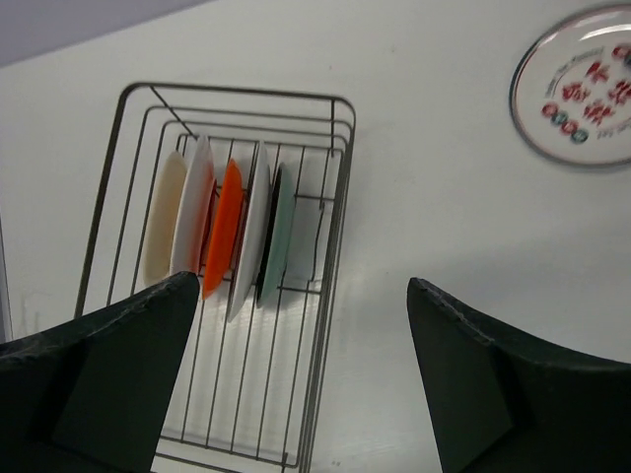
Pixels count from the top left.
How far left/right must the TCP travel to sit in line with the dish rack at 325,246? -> right by 0.016 metres
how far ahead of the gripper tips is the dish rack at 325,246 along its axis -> 0.207 metres
